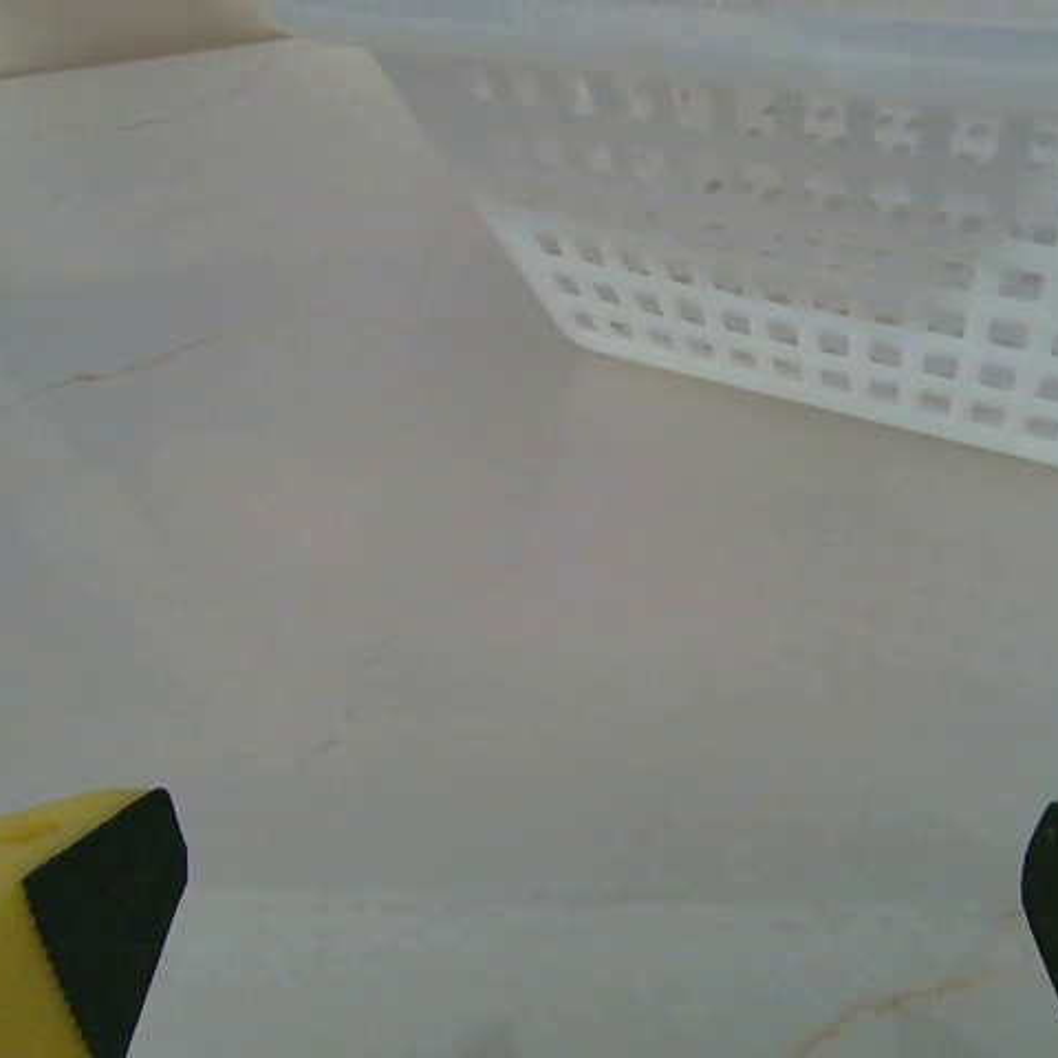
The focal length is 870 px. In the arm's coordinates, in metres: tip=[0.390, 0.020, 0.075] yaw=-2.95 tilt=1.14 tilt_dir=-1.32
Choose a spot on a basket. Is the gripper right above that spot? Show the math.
Basket: pixel (986, 225)
Spot straight below the gripper: (651, 965)
Gap right in the picture: about 0.060 m
Gap up in the picture: about 0.086 m
Picture right, in the arm's axes = (cos(yaw), sin(yaw)) = (cos(-2.95), sin(-2.95)) = (-0.982, -0.190)
Picture up, in the arm's axes = (-sin(yaw), cos(yaw)) = (0.190, -0.982)
Move = gap right * picture right + gap up * picture up = 0.060 * (-0.982, -0.190) + 0.086 * (0.190, -0.982) = (-0.043, -0.096) m
New position = tip + move = (0.390, 0.020) + (-0.043, -0.096) = (0.347, -0.076) m
Distance to move = sqrt((-0.043)^2 + (-0.096)^2) = 0.105 m
Lined up (within 0.02 m)? 0.105 >= 0.02, so no
